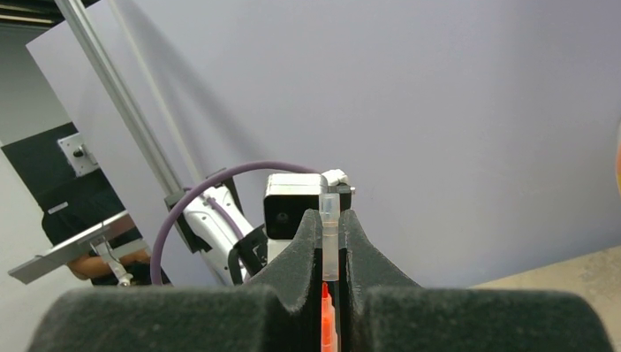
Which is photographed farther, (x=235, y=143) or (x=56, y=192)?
(x=56, y=192)

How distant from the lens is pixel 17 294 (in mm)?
2357

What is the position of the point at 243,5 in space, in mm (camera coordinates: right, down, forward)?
(-134, -343, 777)

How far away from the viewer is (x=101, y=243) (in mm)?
1249

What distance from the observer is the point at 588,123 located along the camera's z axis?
25.12 inches

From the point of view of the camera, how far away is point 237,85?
83.8 centimetres

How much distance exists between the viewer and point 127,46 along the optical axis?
0.897m

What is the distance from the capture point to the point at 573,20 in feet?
1.970

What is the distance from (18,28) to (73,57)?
273.3cm

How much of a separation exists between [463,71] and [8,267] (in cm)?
277.7

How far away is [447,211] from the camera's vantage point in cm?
76.5

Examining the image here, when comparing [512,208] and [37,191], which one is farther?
[37,191]

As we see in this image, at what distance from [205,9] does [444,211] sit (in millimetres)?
649

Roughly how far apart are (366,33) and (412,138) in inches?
8.67

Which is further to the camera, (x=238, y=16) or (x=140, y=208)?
(x=140, y=208)

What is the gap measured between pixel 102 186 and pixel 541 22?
123.0 cm

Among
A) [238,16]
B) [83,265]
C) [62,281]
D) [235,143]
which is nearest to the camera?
[238,16]

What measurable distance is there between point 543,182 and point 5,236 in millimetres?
2898

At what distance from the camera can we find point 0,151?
259.8cm

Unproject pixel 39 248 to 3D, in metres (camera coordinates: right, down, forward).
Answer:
(-1.742, 0.469, 2.551)

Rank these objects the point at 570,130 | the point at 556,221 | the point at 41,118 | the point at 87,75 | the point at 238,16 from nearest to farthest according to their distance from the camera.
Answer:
the point at 570,130 < the point at 556,221 < the point at 238,16 < the point at 87,75 < the point at 41,118

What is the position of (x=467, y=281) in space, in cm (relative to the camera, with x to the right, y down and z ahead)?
(33.7, 22.6, 79.5)

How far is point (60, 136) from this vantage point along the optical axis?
3.784 ft
